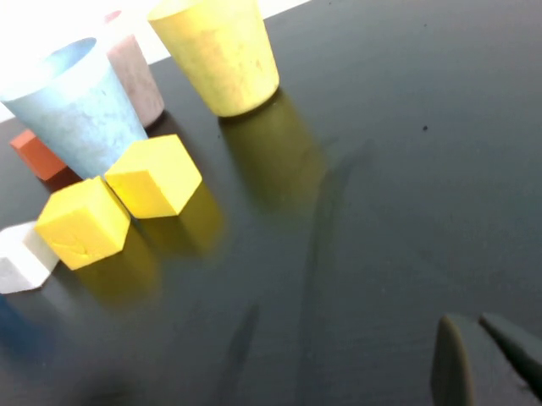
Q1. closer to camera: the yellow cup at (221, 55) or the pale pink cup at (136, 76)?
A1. the yellow cup

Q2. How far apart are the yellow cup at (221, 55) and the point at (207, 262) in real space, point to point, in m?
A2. around 0.168 metres

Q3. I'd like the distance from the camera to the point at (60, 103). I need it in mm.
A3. around 342 millimetres

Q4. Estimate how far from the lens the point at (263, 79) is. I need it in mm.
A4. around 383 millimetres

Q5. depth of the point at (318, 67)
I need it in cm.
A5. around 39.1 centimetres

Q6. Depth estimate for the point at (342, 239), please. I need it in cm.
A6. around 23.0 centimetres

